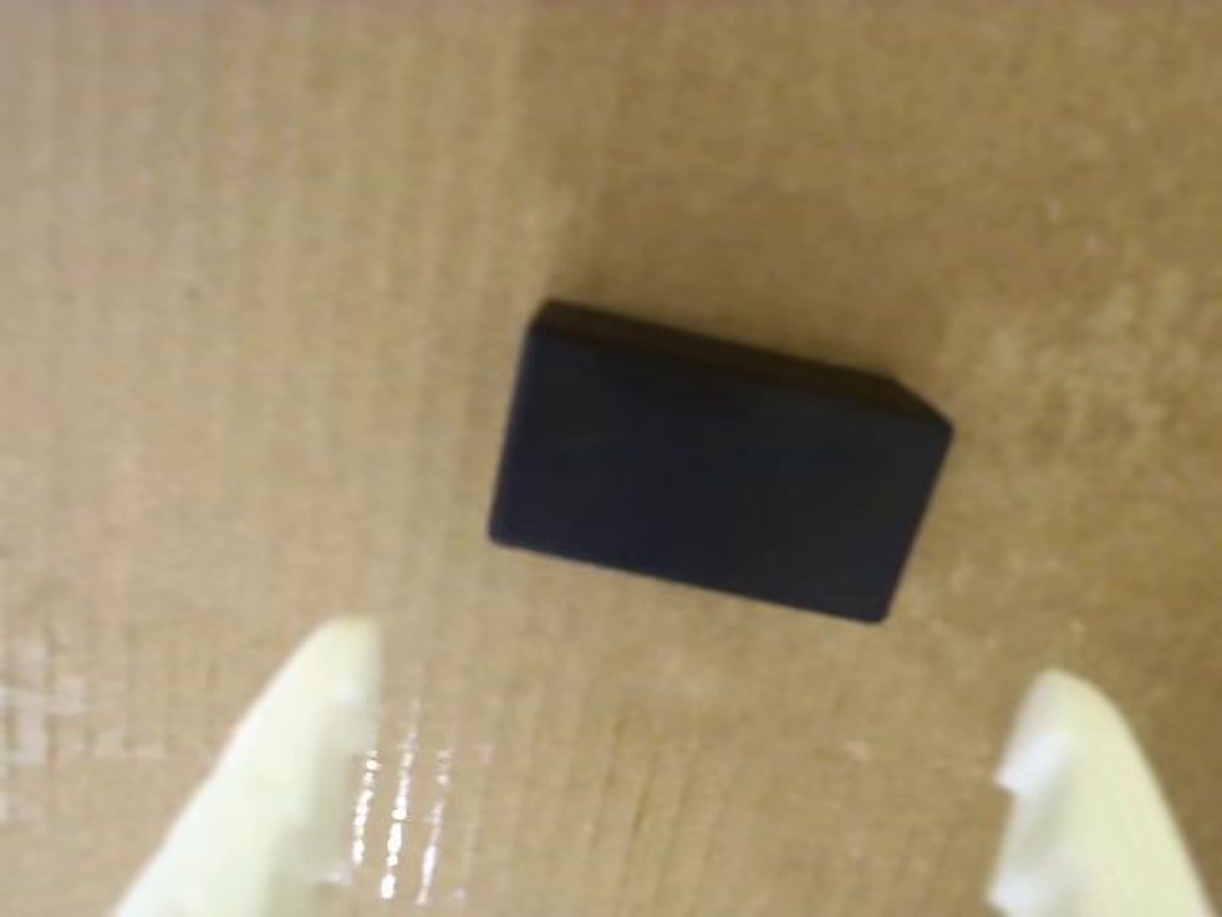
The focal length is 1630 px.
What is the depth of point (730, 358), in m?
0.142
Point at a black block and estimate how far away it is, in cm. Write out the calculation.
Location: (680, 457)
Edge pixels: (510, 418), (922, 510)
Size in the image = sqrt((922 - 510)^2 + (510 - 418)^2) = 422 px
Physical size ≈ 3.6 cm
Depth = focal length * physical size / size in the image = 1630 * 3.6 / 422 = 13.9 cm
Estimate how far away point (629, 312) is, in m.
0.148
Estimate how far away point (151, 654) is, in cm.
16.1
